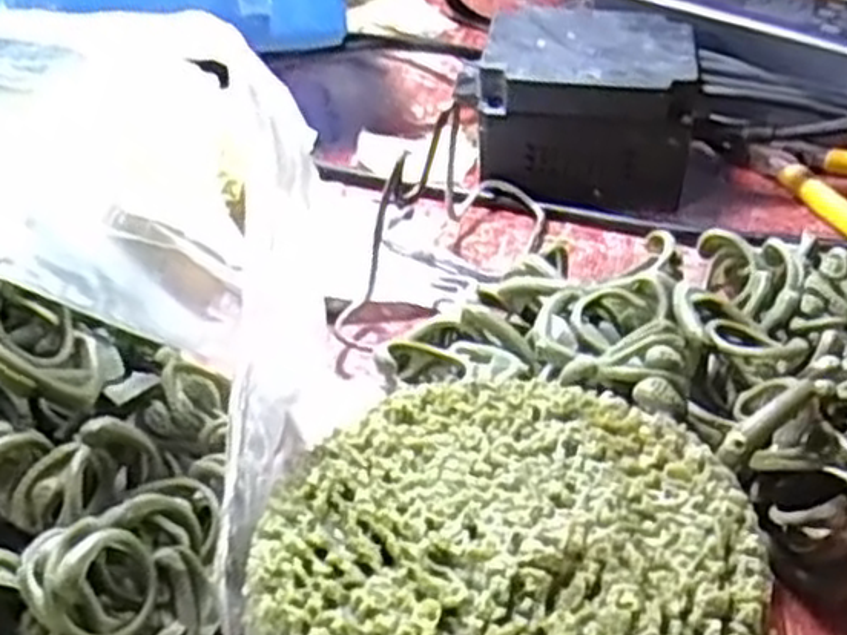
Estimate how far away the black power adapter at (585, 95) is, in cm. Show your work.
Edges: (474, 100), (697, 100)
Real size ≈ 8.6 cm
Size in pixels = 697 - 474 = 223 px
Focal length ≈ 1040 px
Depth = focal length * real size / size in pixels = 1040 * 8.6 / 223 = 40.1 cm
